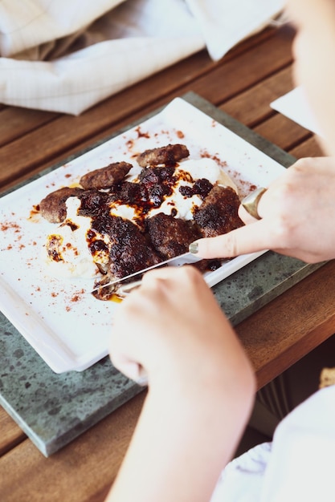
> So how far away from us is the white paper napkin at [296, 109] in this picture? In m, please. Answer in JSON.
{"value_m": 0.989}
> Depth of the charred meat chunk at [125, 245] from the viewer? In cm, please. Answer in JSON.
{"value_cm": 80.0}
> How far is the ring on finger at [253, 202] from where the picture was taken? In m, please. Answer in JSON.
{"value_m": 0.725}
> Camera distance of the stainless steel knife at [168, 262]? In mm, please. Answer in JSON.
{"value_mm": 805}
